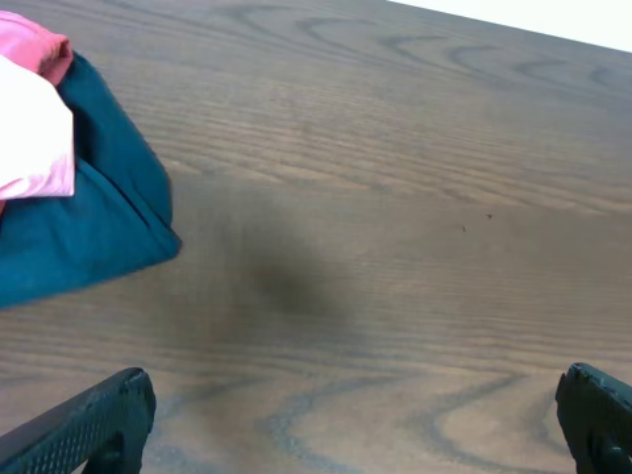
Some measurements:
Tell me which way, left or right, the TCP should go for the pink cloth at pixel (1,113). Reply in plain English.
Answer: To center on the pink cloth at pixel (1,113), the arm must translate left.
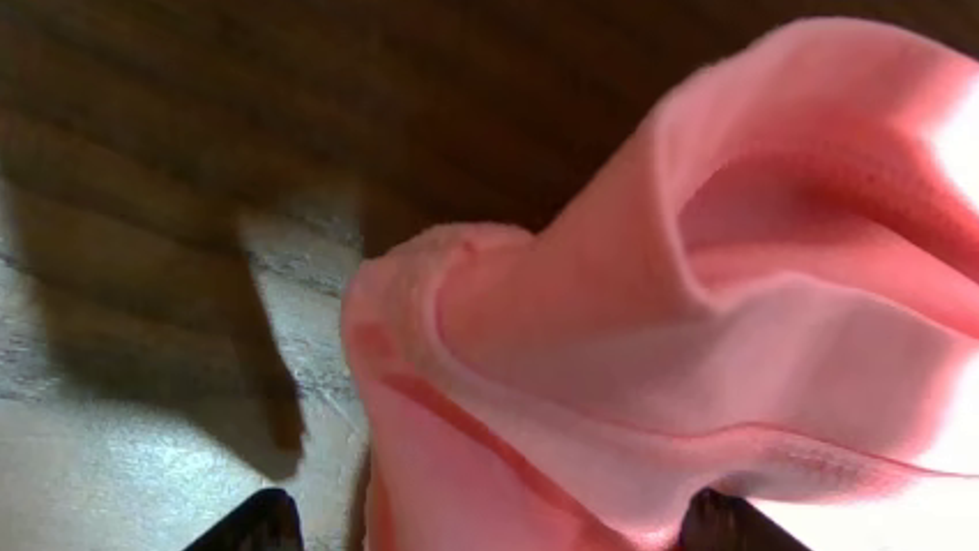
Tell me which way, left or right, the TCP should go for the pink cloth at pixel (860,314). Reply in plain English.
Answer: To center on the pink cloth at pixel (860,314), the arm must translate right.
